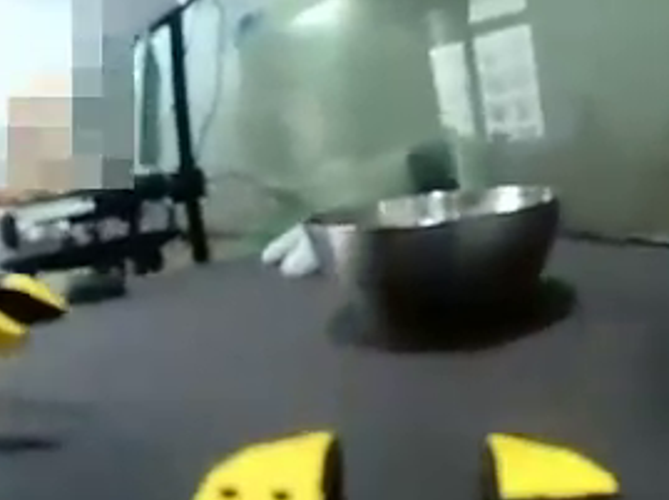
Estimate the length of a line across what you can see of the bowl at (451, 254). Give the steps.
Physical size ~ 14.3 cm
Edge pixels: (343, 266), (553, 246)
Apparent size = sqrt((553 - 343)**2 + (266 - 246)**2) = 211 px
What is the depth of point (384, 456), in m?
0.219
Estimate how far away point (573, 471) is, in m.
0.089
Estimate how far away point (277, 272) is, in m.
0.701
